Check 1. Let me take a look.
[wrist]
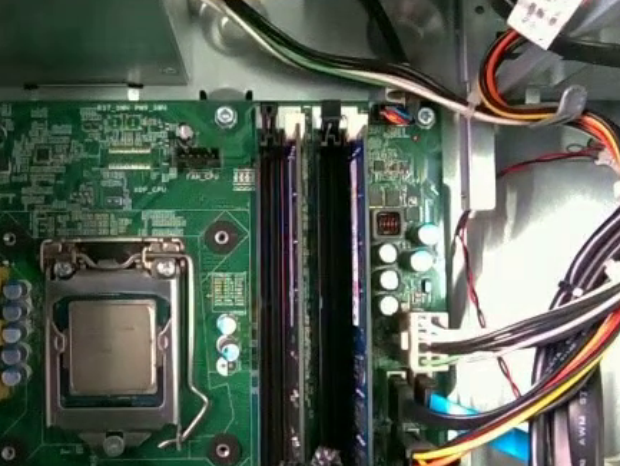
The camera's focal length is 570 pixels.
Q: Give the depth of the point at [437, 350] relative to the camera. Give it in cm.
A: around 17.8 centimeters
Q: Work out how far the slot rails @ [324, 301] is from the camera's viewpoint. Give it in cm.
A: around 19.9 centimeters
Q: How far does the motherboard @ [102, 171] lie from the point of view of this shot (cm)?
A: around 20.1 centimeters
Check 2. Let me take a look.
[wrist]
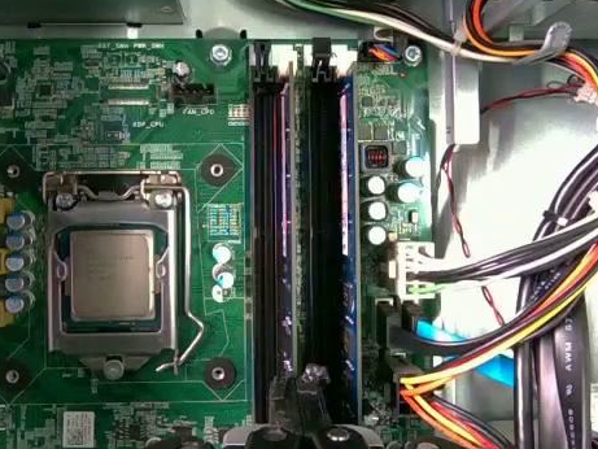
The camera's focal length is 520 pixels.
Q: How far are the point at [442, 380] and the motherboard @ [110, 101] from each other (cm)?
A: around 14.9 centimeters
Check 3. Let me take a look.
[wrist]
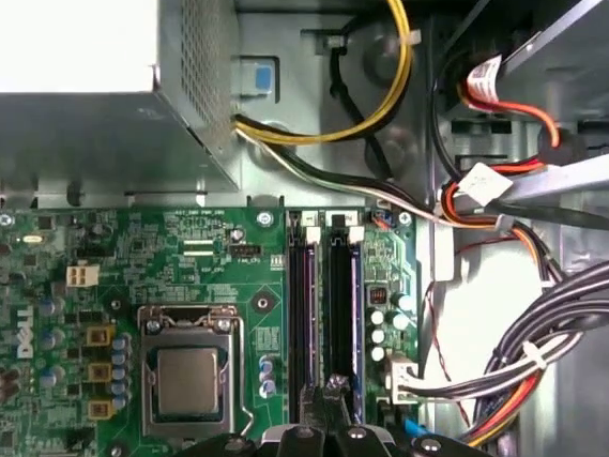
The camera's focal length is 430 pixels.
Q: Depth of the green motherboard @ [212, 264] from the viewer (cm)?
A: around 21.9 centimeters
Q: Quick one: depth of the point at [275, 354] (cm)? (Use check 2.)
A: around 19.2 centimeters
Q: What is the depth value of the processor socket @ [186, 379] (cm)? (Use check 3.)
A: around 20.9 centimeters
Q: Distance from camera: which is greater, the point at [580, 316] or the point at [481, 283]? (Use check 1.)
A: the point at [481, 283]
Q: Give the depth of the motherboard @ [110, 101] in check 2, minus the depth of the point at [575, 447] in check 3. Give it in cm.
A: -5.5 centimeters
